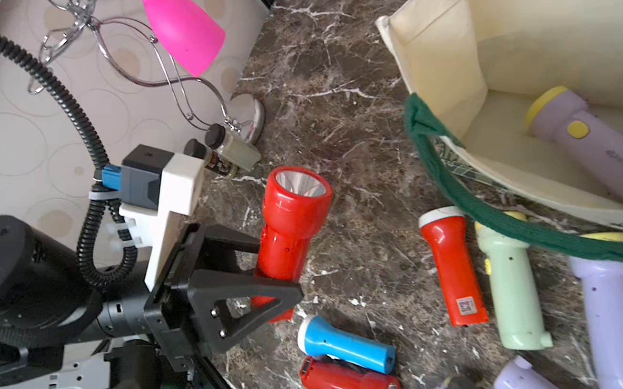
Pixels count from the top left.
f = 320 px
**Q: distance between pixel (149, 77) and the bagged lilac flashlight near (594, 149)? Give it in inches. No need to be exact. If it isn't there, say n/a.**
29

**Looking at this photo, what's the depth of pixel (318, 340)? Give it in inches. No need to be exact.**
16

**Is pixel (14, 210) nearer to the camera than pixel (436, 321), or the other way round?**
pixel (436, 321)

